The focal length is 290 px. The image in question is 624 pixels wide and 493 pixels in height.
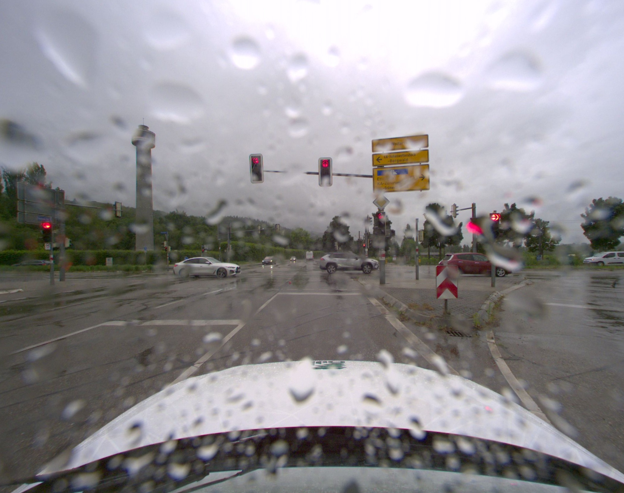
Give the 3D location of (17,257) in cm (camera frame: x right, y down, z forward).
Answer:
(-4594, 178, 4566)

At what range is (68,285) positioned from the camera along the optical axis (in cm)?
1685

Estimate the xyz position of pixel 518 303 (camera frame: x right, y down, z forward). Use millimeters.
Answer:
(6446, 1752, 8765)

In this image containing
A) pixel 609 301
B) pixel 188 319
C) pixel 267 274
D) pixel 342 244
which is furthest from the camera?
pixel 342 244

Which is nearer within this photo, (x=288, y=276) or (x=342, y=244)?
(x=288, y=276)

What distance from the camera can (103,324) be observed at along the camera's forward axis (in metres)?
6.63

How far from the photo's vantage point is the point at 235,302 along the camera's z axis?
368 inches

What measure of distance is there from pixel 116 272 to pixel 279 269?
1854 centimetres

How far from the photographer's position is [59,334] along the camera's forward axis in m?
5.90

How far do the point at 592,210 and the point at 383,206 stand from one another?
44699 mm

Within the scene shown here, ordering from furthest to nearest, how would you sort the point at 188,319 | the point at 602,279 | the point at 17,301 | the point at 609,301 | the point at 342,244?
the point at 342,244 → the point at 602,279 → the point at 17,301 → the point at 609,301 → the point at 188,319

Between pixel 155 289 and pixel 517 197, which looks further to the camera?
pixel 155 289

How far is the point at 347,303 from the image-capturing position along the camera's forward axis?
8801 millimetres

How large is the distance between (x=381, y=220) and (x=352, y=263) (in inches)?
1221

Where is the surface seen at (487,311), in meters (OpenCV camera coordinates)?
(4.20, 1.53, 6.74)

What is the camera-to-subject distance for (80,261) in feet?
154

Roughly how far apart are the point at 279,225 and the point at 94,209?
24.5 metres

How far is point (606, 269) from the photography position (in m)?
21.5

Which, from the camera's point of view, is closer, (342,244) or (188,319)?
(188,319)

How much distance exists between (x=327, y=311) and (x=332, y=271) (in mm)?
14563

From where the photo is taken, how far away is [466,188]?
41.8 ft

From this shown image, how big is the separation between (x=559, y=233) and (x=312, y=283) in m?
58.6

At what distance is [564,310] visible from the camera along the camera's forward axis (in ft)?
24.4
